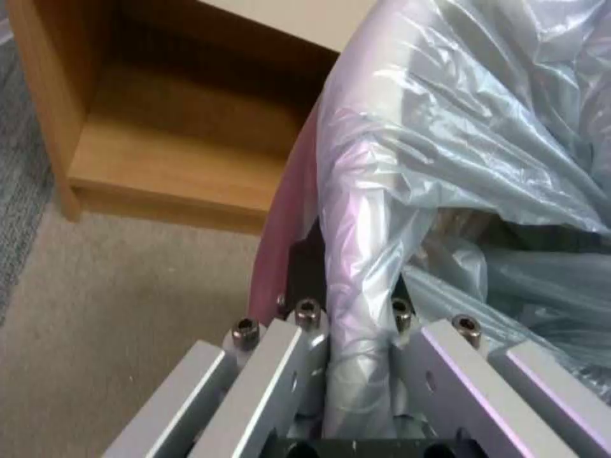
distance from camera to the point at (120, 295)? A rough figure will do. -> 0.41 metres
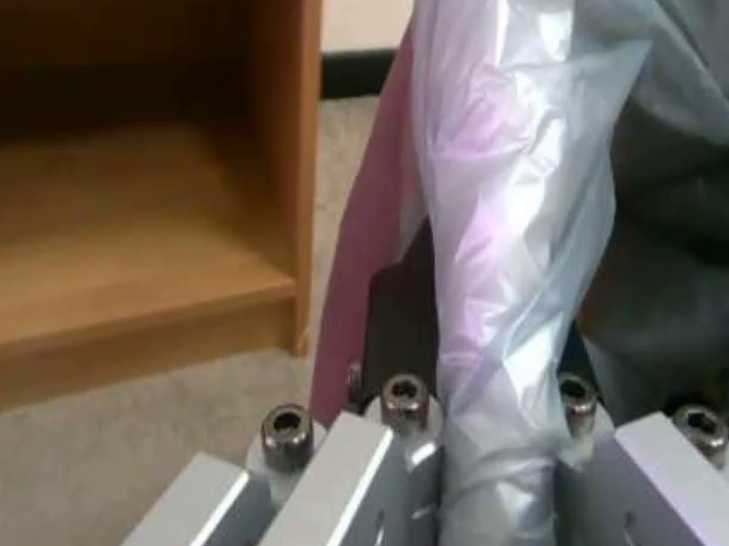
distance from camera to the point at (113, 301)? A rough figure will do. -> 0.46 metres
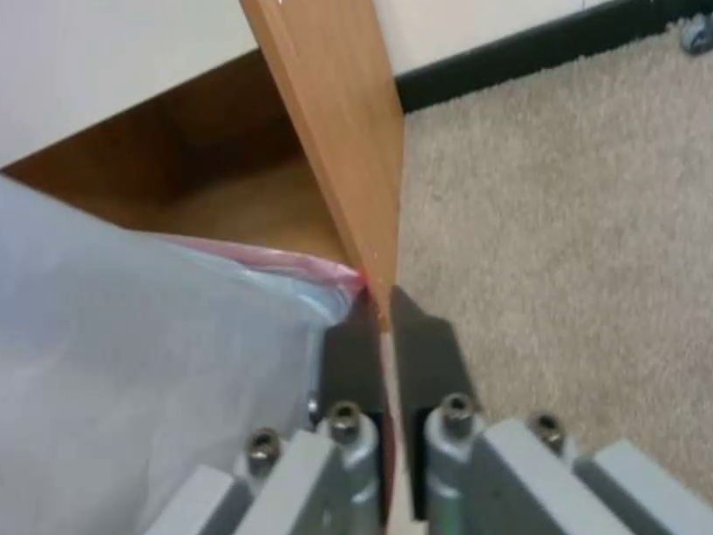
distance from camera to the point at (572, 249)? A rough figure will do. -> 0.46 metres
